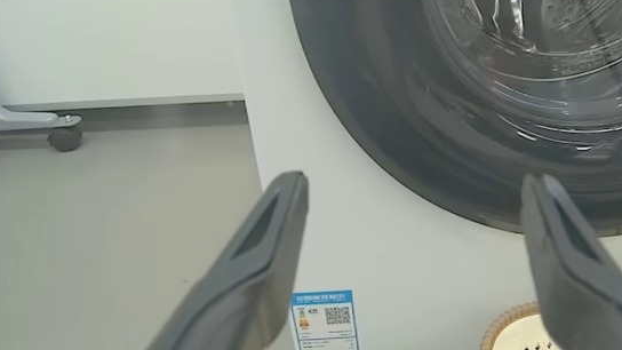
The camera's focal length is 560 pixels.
Prompt: Estimate depth: the point at 341,66. I need it in cm.
Response: Its depth is about 42.1 centimetres.

Prompt: How much farther than the point at 118,318 is the point at 161,77 from the camera, in cm?
Response: Estimated 38.2 centimetres.

Prompt: Quick one: depth of the point at 84,267, in cm?
Response: Depth: 91.9 centimetres.

Prompt: Of the point at 448,227 and the point at 561,157, is the latter farther from the camera?
Response: no

Prompt: How far does the point at 438,145 lie from the point of view of this shot, in cm?
Response: Depth: 45.3 centimetres.

Prompt: Using depth, how far is the point at 561,157 from the point at 84,267, in cm?
Response: It comes to 72.9 centimetres.

Prompt: how far apart the point at 448,227 and the point at 118,318
I need it in cm.
Response: About 49.2 centimetres, straight-line.

